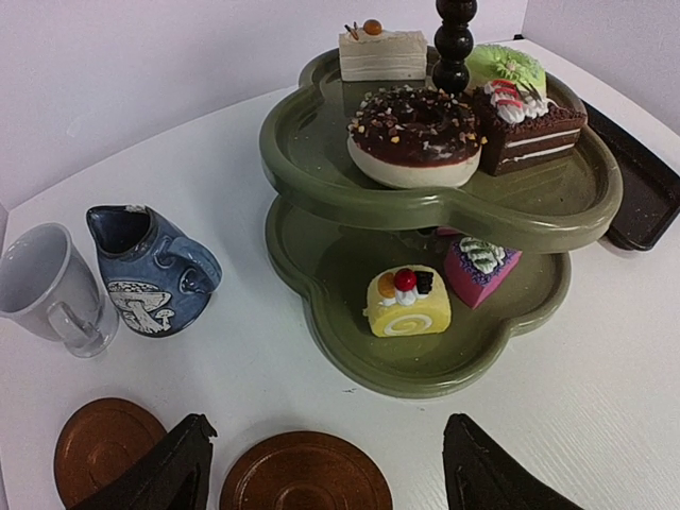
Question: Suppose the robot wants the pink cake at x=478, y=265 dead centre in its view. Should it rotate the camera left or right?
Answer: right

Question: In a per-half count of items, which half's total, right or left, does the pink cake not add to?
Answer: left

